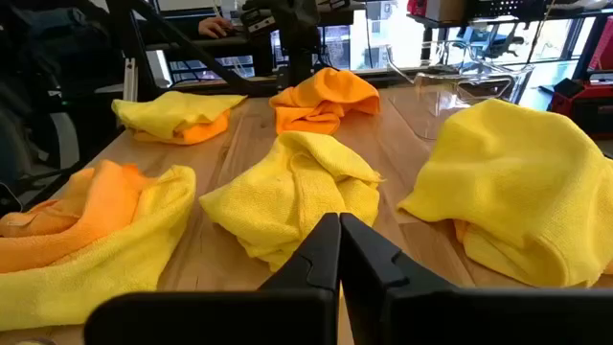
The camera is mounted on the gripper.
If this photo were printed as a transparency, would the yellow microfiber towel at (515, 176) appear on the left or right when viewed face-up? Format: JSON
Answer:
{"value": "right"}
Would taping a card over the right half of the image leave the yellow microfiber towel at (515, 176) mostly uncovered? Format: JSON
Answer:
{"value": "no"}
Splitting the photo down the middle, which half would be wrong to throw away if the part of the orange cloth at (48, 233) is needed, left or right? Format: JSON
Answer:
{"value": "left"}
